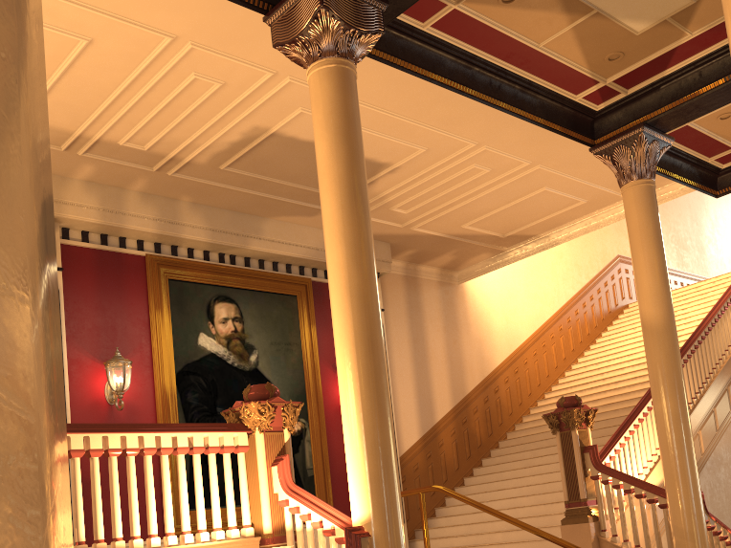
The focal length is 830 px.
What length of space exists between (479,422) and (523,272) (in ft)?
11.3

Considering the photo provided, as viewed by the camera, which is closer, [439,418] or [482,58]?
[482,58]

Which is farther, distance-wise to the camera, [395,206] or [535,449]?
[535,449]

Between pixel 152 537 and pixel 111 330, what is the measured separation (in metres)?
4.63

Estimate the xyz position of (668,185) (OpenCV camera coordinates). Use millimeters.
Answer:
(4207, -1227, 11849)

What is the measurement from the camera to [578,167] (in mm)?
10974

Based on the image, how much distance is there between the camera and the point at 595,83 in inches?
344

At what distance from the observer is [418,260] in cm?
1384

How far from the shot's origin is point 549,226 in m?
13.0

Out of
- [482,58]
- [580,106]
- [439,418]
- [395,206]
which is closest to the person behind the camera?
[482,58]

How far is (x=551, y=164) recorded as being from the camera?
1080 centimetres

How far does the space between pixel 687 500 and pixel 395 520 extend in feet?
13.6

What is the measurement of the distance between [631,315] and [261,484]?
1289 cm

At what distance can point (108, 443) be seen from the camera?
566cm

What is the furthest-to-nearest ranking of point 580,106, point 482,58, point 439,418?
point 439,418, point 580,106, point 482,58

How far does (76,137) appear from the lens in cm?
884

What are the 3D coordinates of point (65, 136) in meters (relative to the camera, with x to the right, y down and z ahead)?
(-3.02, -1.34, 8.86)

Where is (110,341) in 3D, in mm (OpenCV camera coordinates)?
(-2954, 795, 9815)

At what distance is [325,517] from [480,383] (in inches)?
348

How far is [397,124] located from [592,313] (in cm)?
941

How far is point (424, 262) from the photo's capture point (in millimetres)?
13965

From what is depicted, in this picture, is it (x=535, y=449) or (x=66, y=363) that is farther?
(x=535, y=449)

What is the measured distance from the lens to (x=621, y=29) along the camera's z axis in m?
7.87
